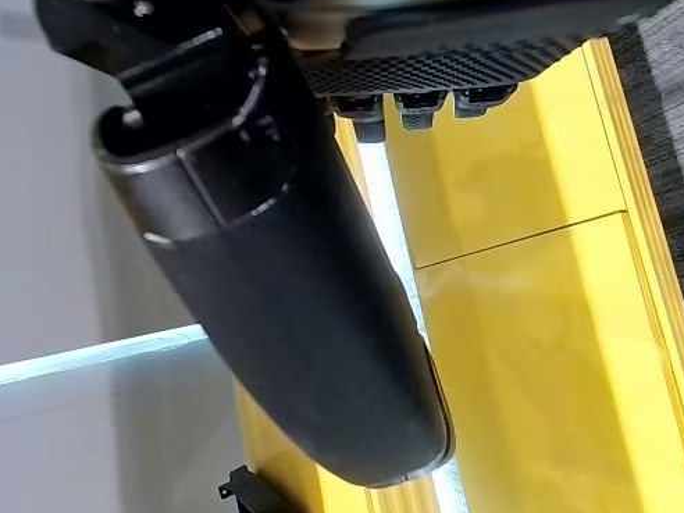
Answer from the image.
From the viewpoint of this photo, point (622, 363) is 50 centimetres away.
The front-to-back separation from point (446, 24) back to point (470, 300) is 67 centimetres.
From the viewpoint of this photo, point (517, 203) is 61 centimetres away.
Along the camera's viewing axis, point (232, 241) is 6 centimetres out.
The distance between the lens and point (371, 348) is 8 centimetres.
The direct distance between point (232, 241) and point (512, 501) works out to 83 centimetres.
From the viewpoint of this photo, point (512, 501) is 71 centimetres away.
